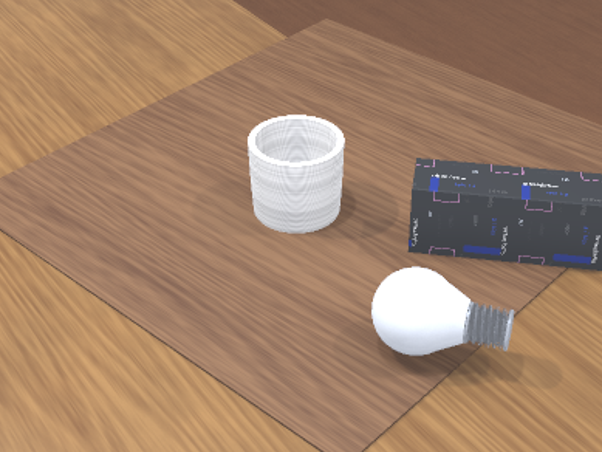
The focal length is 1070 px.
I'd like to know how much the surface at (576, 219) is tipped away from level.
about 90°
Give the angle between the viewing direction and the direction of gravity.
about 53°
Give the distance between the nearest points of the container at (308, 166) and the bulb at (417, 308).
about 104 millimetres
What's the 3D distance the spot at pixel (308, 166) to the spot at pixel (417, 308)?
about 147 millimetres
